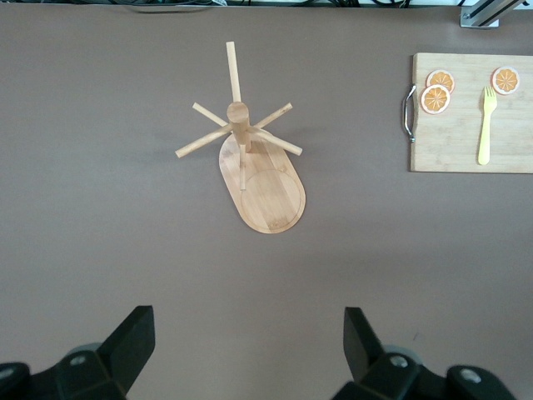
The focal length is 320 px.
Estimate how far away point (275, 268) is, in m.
0.662
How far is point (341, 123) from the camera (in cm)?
65.7
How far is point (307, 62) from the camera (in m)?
0.649
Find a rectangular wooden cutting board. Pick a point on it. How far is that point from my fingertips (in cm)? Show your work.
Where the fingertips would meet: at (248, 325), depth ≈ 16.4 cm
Rectangular wooden cutting board: at (445, 146), depth ≈ 65.4 cm
Ahead = object depth - fingertip depth = 65.4 - 16.4 = 49.0 cm
Right of the fingertips ≈ 36.9 cm
Down from the fingertips ≈ -17.9 cm
Distance = √(ahead² + right² + down²) = √(49.0² + 36.9² + (-17.9)²) = 63.9 cm
